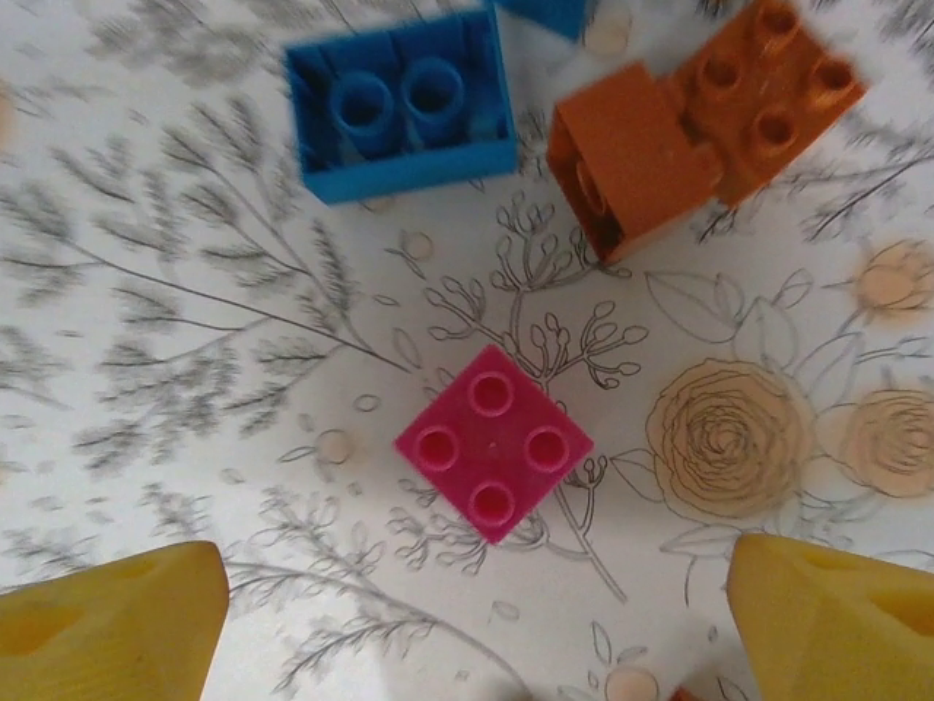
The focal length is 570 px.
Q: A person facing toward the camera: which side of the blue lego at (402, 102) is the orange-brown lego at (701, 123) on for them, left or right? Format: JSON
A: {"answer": "left"}
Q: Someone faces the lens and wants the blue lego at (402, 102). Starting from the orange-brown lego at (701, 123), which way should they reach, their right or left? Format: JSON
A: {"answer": "right"}
